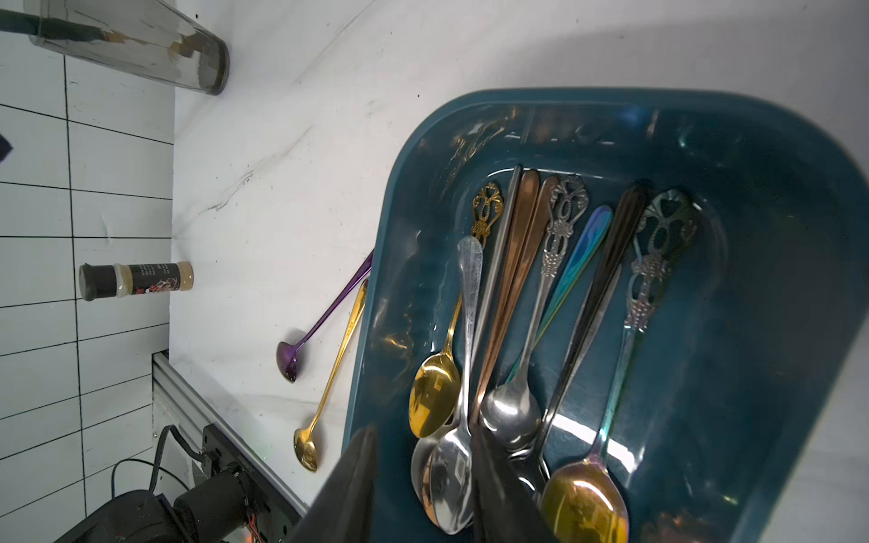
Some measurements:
i need the depth for the plain silver spoon at (469, 305)
Tell me briefly.
Answer: Around 19.8cm.
i need the depth for the grey cup at (131, 41)
Tell me briefly.
Answer: Around 28.6cm.
In the wrist camera image, what side-to-side and up-down translation aligns the tool tip with the grey cup at (131, 41)? Answer in a sentence.
Answer: Move 27.7cm left and 14.2cm up to align with the grey cup at (131, 41).
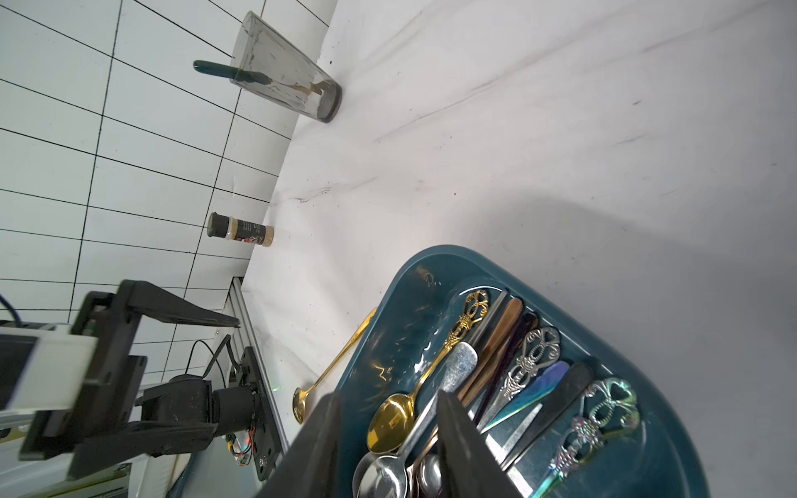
i need the depth for the smoky grey cup
Tell me briefly.
Answer: Around 36.9cm.
In the wrist camera image, what side-to-side and up-down translation aligns the tool tip with the smoky grey cup? Answer in a sentence.
Answer: Move 13.8cm left and 12.2cm up to align with the smoky grey cup.
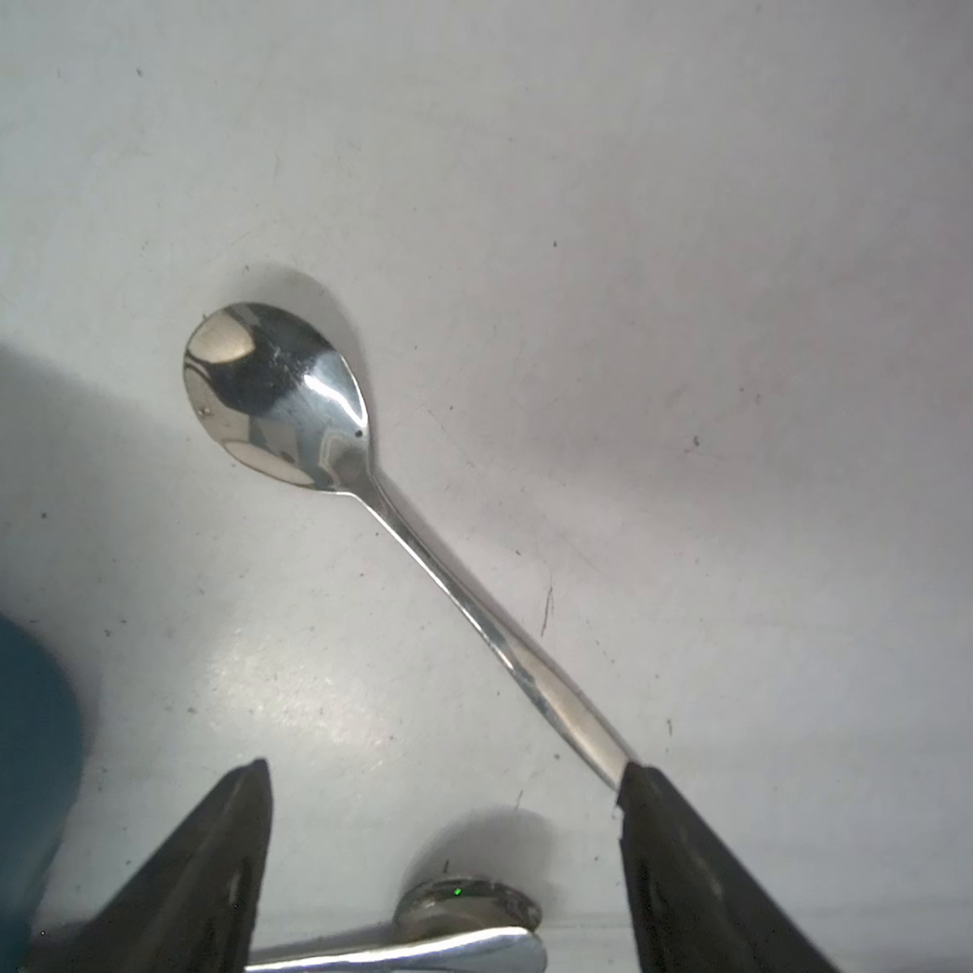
i need the depth for the small silver spoon at (281, 396)
Tell me briefly.
Answer: Around 13.3cm.
In the wrist camera image, what side-to-side and up-down translation aligns the tool tip with the small silver spoon at (281, 396)? Answer in a sentence.
Answer: Move 4.1cm left and 4.7cm up to align with the small silver spoon at (281, 396).
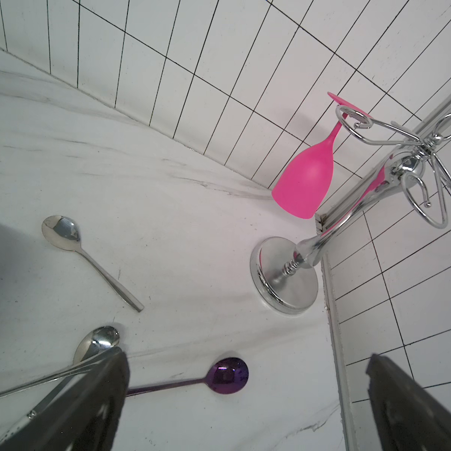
i need the depth for the purple spoon at (229, 375)
Tell me briefly.
Answer: Around 32.5cm.
In the wrist camera image, what side-to-side and up-down translation aligns the tool tip with the purple spoon at (229, 375)? Answer in a sentence.
Answer: Move 2.6cm left and 21.8cm down to align with the purple spoon at (229, 375).
